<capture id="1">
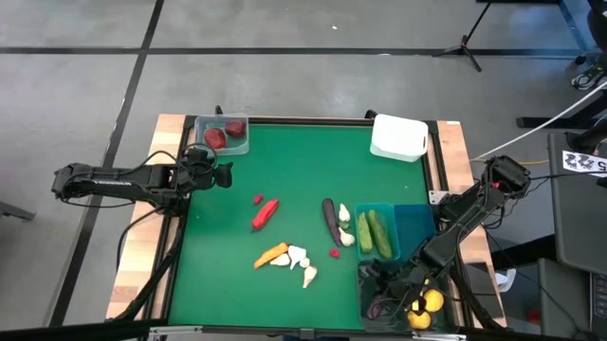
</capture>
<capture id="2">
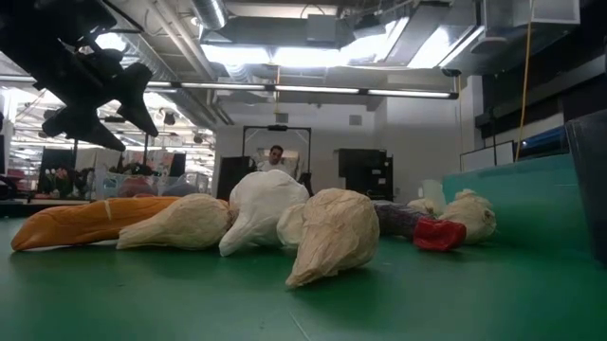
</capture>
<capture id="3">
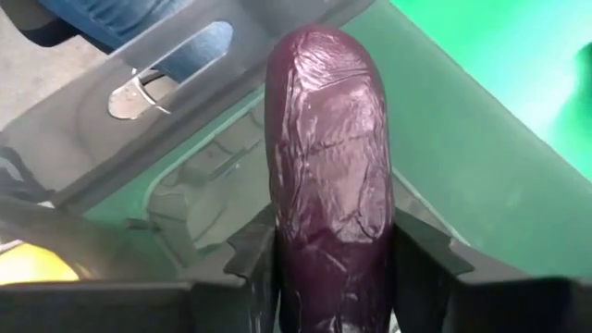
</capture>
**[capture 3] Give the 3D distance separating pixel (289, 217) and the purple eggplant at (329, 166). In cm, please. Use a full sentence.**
distance from pixel (289, 217) to the purple eggplant at (329, 166) is roughly 1.7 cm

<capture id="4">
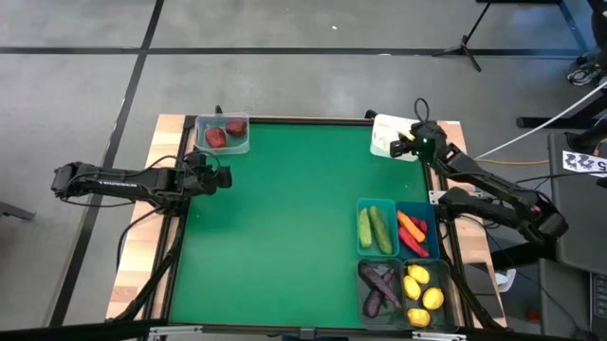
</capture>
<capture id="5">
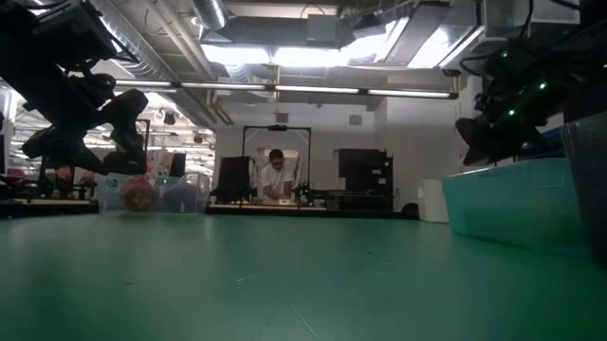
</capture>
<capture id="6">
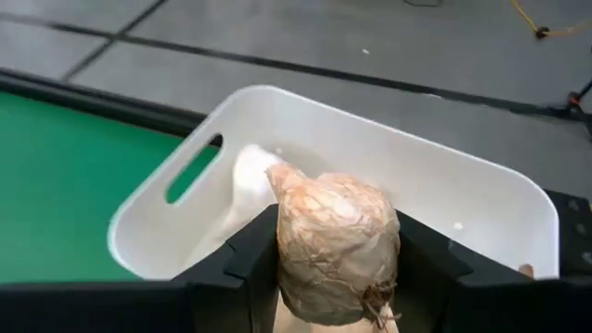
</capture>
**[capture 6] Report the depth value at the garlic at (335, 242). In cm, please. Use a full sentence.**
The camera depth at the garlic at (335, 242) is 7.6 cm.

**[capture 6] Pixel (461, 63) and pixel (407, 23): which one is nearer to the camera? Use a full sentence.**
The nearer to the camera, of pixel (461, 63) and pixel (407, 23), is pixel (461, 63).

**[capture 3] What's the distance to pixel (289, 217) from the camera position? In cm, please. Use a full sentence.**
The distance between the lens and pixel (289, 217) is 8.0 cm.

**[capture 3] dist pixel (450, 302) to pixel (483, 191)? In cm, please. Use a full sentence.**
Between pixel (450, 302) and pixel (483, 191), the distance is 14.0 cm.

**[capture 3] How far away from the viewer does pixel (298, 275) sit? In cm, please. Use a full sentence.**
Along the camera's viewing axis, pixel (298, 275) is 7.9 cm out.

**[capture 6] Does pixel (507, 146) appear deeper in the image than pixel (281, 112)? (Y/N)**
Y

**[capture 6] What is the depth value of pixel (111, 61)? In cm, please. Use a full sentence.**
From the look of it, pixel (111, 61) is 174.0 cm from the camera.

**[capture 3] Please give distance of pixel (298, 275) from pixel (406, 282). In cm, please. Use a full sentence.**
The straight-line distance between pixel (298, 275) and pixel (406, 282) is 2.9 cm.

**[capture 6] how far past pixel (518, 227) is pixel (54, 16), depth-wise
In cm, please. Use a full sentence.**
The range offset of pixel (54, 16) beyond pixel (518, 227) is 188.1 cm.

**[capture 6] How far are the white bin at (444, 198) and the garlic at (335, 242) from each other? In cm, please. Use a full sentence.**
As the crow flies, the white bin at (444, 198) to the garlic at (335, 242) is 15.7 cm.

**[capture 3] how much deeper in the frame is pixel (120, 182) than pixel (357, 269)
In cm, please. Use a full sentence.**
The range offset of pixel (120, 182) beyond pixel (357, 269) is 9.8 cm.

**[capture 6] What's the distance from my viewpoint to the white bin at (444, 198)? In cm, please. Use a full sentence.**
The estimated depth of the white bin at (444, 198) from the camera is 20.3 cm.

